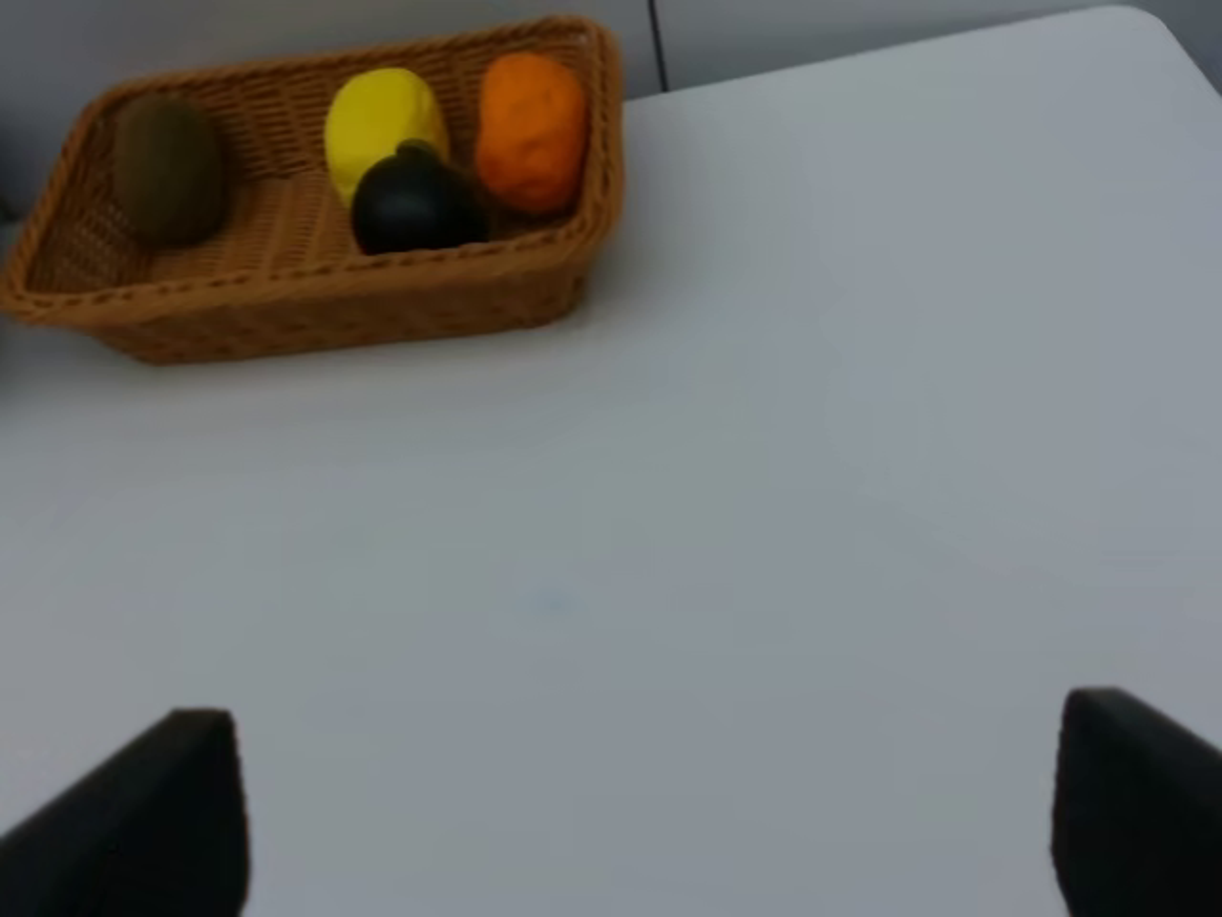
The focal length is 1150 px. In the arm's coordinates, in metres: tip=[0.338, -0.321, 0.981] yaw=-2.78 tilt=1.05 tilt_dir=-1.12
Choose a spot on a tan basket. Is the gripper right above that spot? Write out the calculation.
Tan basket: pixel (306, 285)
Spot straight below the gripper: below the image
Gap right in the image: about -0.173 m
Gap up in the image: about 0.329 m
Image right, in the arm's axes = (cos(yaw), sin(yaw)) = (cos(-2.78), sin(-2.78)) = (-0.935, -0.354)
Image up, in the arm's axes = (-sin(yaw), cos(yaw)) = (0.354, -0.935)
Move = gap right * image right + gap up * image up = -0.173 * (-0.935, -0.354) + 0.329 * (0.354, -0.935) = (0.278, -0.246) m
Target = tip + move = (0.338, -0.321) + (0.278, -0.246) = (0.616, -0.567) m
Distance to move = sqrt(0.278^2 + (-0.246)^2) = 0.371 m
Lined up (within 0.02 m)? 0.371 >= 0.02, so no
